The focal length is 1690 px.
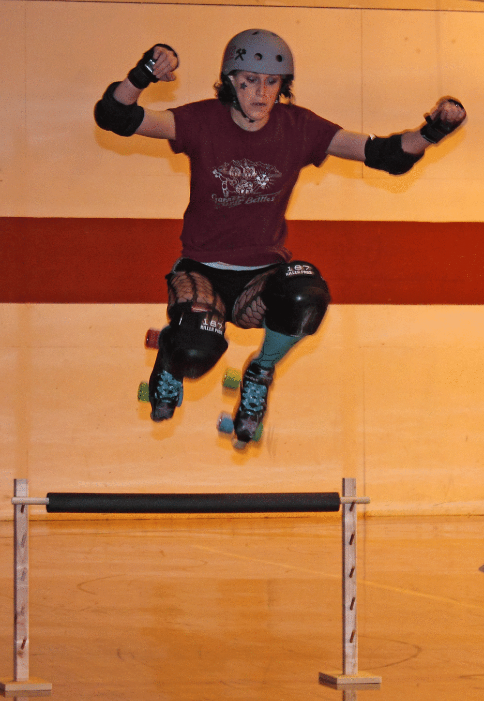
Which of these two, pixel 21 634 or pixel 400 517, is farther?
pixel 400 517

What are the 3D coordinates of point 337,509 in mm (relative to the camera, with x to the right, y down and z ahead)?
(376, 625, 6660)

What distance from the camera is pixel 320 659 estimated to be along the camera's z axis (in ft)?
23.1

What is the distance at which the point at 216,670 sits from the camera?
6.64 meters

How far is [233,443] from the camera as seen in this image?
6.89m

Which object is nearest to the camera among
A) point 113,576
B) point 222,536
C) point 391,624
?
point 391,624

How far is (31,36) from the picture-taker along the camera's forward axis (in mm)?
13352

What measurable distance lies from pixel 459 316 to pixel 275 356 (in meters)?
7.44

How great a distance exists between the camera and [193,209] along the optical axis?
6.67 m

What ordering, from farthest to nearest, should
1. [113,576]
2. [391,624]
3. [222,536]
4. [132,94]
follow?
[222,536]
[113,576]
[391,624]
[132,94]

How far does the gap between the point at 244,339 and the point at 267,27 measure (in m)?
2.53

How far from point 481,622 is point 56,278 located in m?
6.35

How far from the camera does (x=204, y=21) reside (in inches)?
535

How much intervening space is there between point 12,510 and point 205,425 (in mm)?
1671

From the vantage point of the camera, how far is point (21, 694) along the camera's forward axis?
6168 mm

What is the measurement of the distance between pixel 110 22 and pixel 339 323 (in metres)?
3.05

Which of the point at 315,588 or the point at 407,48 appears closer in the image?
the point at 315,588

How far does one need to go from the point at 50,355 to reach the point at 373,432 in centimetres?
269

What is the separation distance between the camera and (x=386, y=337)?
13.9m

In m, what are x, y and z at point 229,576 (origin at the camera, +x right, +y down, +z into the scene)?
(-0.07, 1.32, 9.82)

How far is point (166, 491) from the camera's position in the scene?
43.7 ft

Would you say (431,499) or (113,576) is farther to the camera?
(431,499)

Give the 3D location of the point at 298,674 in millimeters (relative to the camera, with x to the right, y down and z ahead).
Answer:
(221, 1268, 6621)
